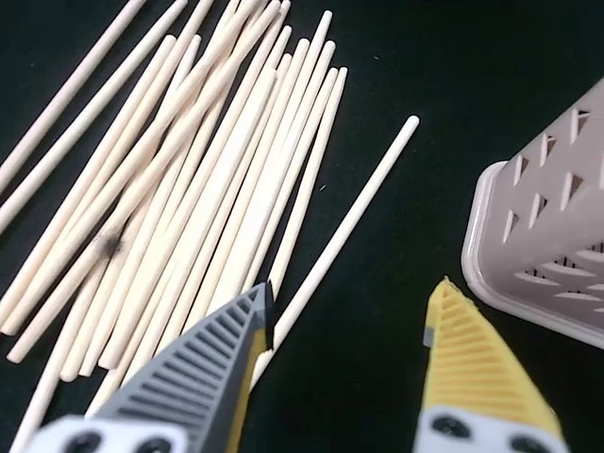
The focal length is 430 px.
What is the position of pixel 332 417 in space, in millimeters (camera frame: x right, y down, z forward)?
(15, 73, 161)

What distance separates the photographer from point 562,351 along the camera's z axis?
0.179m

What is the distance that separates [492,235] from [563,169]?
0.142ft

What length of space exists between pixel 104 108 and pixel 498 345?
0.593ft

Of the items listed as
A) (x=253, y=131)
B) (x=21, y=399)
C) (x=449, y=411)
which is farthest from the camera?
(x=253, y=131)

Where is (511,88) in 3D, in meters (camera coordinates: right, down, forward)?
(0.113, -0.068, 0.222)

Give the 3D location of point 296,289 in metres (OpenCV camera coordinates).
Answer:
(0.002, 0.028, 0.175)

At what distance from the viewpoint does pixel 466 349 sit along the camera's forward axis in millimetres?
96

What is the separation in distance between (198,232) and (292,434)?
0.277 ft

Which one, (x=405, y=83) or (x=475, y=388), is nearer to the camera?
(x=475, y=388)

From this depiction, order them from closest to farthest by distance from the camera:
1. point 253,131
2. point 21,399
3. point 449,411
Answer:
point 449,411
point 21,399
point 253,131

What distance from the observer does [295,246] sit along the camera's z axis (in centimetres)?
18.1

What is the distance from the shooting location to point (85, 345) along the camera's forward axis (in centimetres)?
15.8

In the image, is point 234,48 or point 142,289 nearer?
point 142,289

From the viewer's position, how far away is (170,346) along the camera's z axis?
9.7cm

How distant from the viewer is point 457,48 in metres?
0.227

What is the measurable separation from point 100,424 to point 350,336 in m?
0.114

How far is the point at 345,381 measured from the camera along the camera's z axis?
165 mm

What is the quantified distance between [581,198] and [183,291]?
0.137m

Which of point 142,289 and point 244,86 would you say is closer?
point 142,289

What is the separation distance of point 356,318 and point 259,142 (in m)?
0.088

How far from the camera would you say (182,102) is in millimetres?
193

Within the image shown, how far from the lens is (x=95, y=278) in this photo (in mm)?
167
